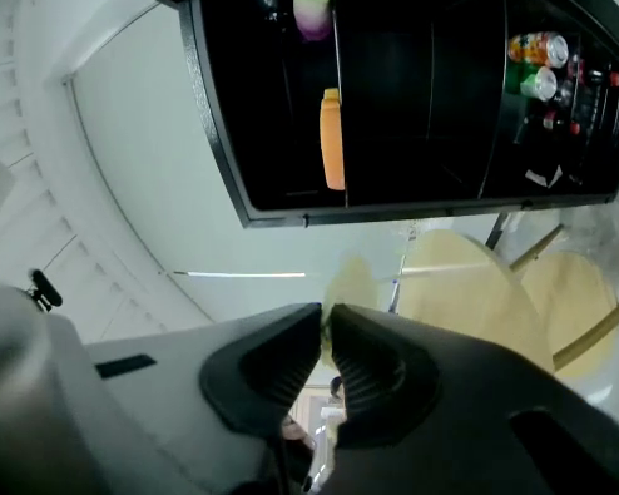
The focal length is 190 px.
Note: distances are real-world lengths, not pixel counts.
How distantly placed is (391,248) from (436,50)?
1.05 m

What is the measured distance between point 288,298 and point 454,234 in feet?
5.11

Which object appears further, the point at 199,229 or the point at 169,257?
the point at 169,257

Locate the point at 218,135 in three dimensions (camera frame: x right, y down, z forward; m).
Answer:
(-0.120, -0.137, 0.205)

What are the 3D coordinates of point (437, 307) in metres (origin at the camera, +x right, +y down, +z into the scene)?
(0.255, 0.132, 0.334)

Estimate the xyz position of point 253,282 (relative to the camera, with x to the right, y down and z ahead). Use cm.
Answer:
(-45.7, 29.2, 155.6)

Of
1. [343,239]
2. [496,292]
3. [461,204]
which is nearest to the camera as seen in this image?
[496,292]

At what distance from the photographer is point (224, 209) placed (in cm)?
105.9

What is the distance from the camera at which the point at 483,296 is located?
193mm

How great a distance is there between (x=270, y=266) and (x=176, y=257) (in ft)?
2.82

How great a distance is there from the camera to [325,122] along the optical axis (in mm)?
155

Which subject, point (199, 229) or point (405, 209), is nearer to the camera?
point (405, 209)

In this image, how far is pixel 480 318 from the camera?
0.20 metres

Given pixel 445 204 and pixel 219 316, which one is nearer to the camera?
pixel 445 204

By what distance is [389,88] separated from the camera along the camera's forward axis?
277mm

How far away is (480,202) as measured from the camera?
0.22 metres

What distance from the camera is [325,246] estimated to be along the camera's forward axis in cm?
117.2

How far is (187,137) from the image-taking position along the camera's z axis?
769 millimetres

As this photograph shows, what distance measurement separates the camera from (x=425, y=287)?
1.305ft

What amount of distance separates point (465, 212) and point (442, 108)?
244 mm

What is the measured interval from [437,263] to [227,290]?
68.67 inches

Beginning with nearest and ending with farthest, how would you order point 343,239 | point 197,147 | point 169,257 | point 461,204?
point 461,204, point 197,147, point 343,239, point 169,257

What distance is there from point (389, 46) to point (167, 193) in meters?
1.32
